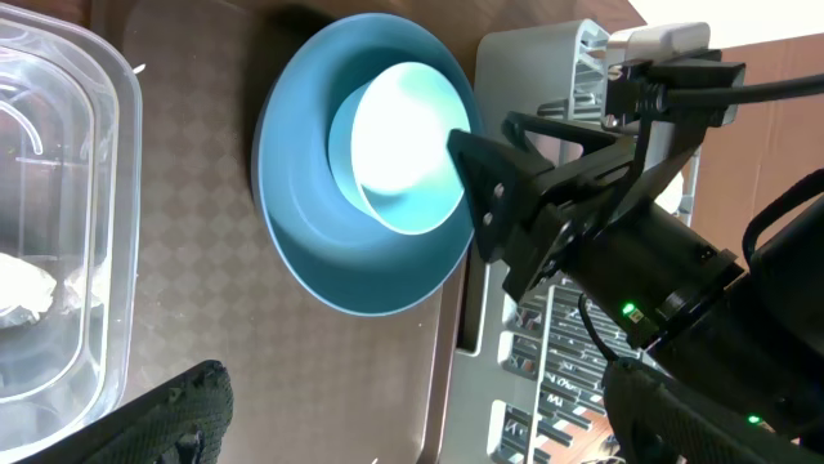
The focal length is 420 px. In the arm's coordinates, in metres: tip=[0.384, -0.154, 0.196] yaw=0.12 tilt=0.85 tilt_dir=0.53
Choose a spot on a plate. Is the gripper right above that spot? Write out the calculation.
Plate: pixel (310, 245)
Spot straight below the gripper: (152, 251)
Error right in the picture ≈ 0.099 m
Error up in the picture ≈ -0.009 m
Picture right, in the arm's axes = (cos(yaw), sin(yaw)) = (cos(0.12), sin(0.12)) = (0.993, 0.120)
Picture up, in the arm's axes = (-sin(yaw), cos(yaw)) = (-0.120, 0.993)
Move = error right × picture right + error up × picture up = 0.099 × (0.993, 0.120) + (-0.009) × (-0.120, 0.993) = (0.099, 0.003) m
Target = tip + move = (0.384, -0.154) + (0.099, 0.003) = (0.483, -0.151) m
Distance to move = √(0.099² + 0.003²) = 0.099 m
Lined up (within 0.02 m)? 0.099 ≥ 0.02, so no
